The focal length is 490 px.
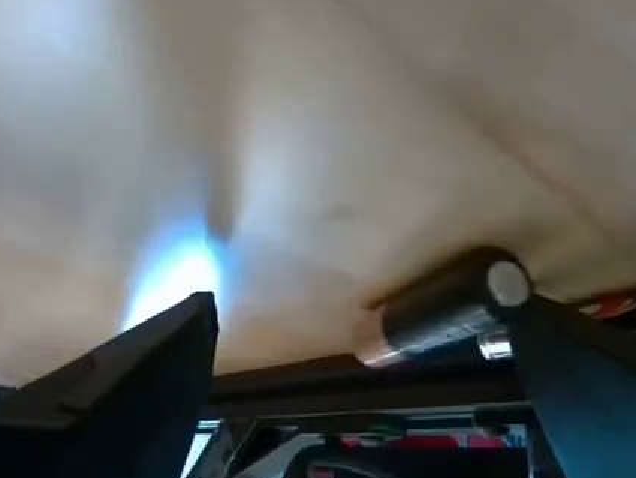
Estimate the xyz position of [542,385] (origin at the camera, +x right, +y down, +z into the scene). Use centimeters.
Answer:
(4.3, 2.8, 9.3)

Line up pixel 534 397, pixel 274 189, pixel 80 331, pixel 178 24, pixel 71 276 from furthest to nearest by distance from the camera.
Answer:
pixel 80 331
pixel 71 276
pixel 534 397
pixel 274 189
pixel 178 24

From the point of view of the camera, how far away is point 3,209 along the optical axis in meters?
0.09

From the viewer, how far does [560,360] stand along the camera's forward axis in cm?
8.7

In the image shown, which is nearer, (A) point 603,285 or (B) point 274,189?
(B) point 274,189

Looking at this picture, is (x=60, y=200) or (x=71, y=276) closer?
(x=60, y=200)

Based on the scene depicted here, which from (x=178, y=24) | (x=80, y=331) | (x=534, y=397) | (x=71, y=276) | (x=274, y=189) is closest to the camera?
(x=178, y=24)

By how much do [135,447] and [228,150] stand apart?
0.136 ft

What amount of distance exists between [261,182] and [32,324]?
133mm

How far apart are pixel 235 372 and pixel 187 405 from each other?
14.0 centimetres

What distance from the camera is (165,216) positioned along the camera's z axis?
0.09m

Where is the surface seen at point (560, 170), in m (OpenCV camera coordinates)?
(0.033, -0.009, 0.064)

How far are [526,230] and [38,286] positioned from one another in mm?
118

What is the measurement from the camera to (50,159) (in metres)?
0.07

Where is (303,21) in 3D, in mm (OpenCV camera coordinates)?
(-1, -21, 46)

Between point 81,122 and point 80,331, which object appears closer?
point 81,122

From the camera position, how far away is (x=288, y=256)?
0.321 ft

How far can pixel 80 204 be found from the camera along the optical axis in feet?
0.28

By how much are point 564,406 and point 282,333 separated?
0.09 metres

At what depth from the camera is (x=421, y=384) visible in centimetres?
14.6

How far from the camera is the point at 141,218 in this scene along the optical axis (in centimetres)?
8.6

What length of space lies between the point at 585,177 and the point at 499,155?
0.045ft

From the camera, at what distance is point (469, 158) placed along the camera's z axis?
0.209 feet
